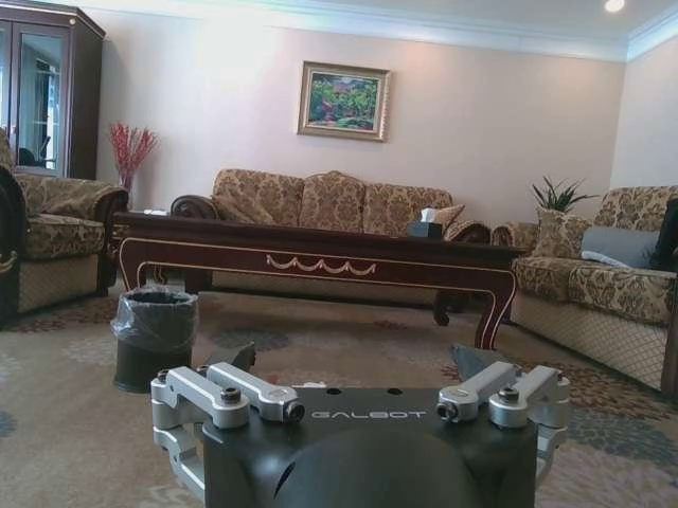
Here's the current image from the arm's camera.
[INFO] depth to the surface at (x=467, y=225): 291 cm
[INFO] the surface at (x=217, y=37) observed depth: 370 cm
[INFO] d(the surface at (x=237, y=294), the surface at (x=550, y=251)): 205 cm
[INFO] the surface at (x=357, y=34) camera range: 374 cm
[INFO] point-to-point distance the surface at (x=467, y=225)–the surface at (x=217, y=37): 276 cm
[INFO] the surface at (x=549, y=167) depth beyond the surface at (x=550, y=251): 138 cm
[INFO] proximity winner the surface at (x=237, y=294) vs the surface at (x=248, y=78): the surface at (x=237, y=294)
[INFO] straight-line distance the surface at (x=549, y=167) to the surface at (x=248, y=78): 289 cm
